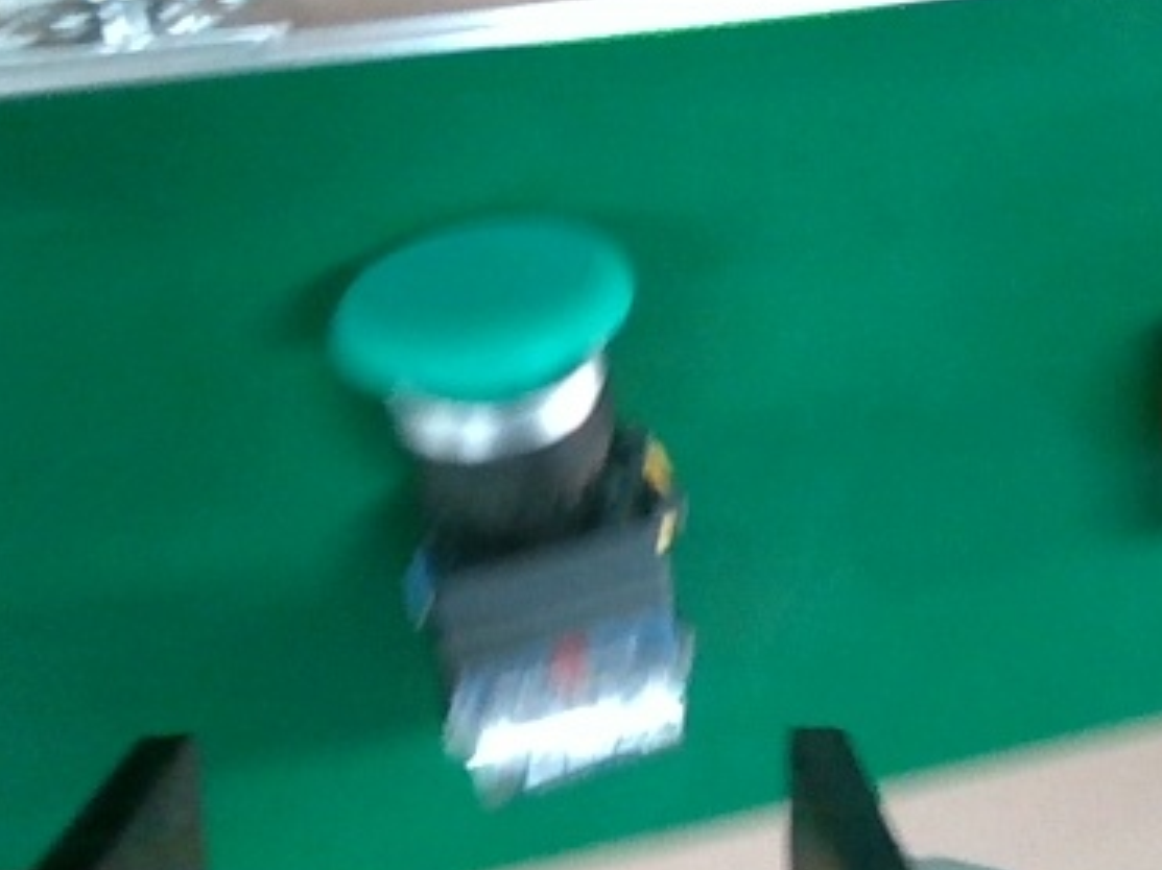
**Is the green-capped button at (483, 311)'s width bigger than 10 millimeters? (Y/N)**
Y.

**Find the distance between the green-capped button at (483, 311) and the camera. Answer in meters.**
0.17 meters.

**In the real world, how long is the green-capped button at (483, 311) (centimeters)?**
4 centimeters.

